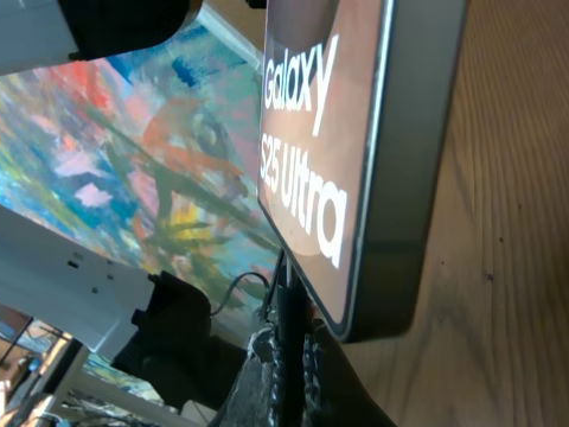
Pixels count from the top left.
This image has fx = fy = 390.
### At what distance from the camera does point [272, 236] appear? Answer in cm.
115.9 cm

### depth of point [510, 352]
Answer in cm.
24.1 cm

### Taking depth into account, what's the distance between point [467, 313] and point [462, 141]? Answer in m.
0.193 m

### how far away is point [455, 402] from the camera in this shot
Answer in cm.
25.0 cm

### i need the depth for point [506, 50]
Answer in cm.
43.0 cm

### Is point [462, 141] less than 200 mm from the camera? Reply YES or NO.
NO

